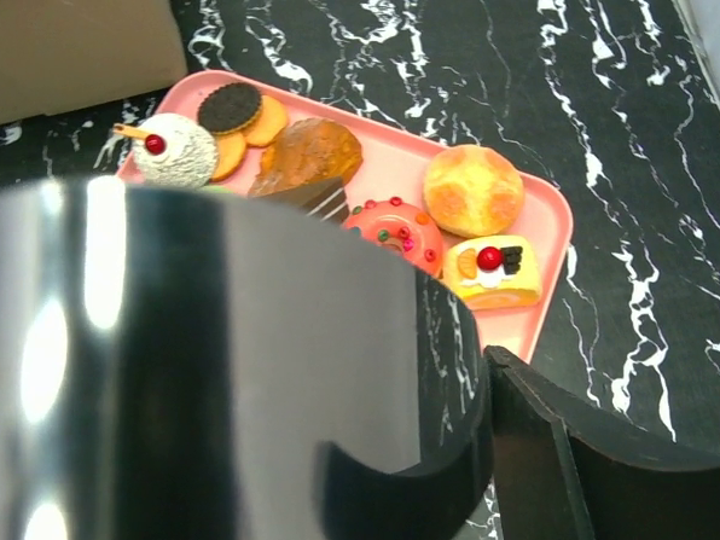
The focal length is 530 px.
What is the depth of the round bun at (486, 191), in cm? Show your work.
Real size ≈ 6.4 cm
Opposite edges: (424, 191), (523, 191)
Apparent size = 523 - 424 = 99 px
Distance from the camera = focal length × real size / apparent size = 530 × 6.4 / 99 = 34.3 cm
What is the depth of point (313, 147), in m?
0.352
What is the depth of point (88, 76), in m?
0.357
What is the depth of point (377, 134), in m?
0.380
